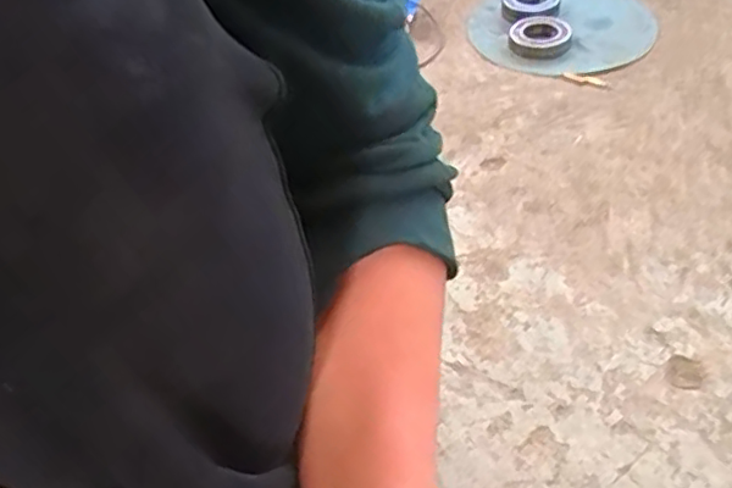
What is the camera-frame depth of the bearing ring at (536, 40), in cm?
111.2
